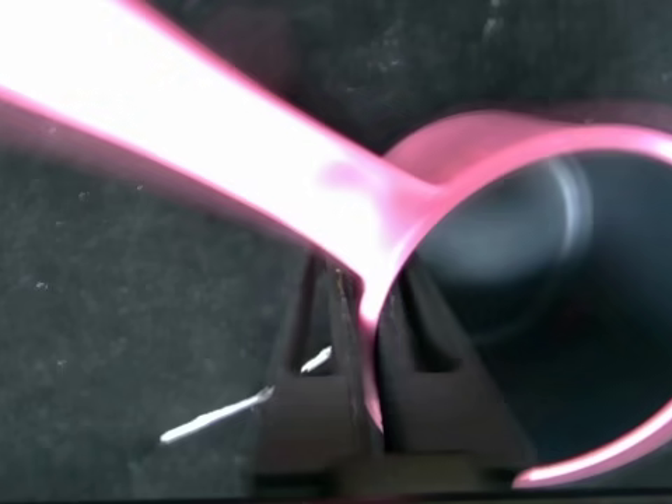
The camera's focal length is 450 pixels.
- quick check: pixel [577, 230] or the pink saucepan @ [605, 266] closer to cam?
- the pink saucepan @ [605, 266]
- Along the viewing direction, how far away is pixel [186, 328] (centimetres)?
- 14.3 centimetres
- Let me know the depth of pixel [294, 83]. Report lengths in centimetres.
- 12.2 centimetres
- Need to know the nearer one: pixel [290, 24] or pixel [86, 482].
- pixel [290, 24]
- If you measured from the camera, would pixel [592, 275] or pixel [164, 385] be closer?
- pixel [592, 275]
- Judging from the image, how far is pixel [164, 385] from the pink saucepan @ [605, 266] (centimetres)?
- 13.5 centimetres
- Straight-line distance, pixel [592, 275] to pixel [186, 328] (centimetres)?
- 11.8 centimetres
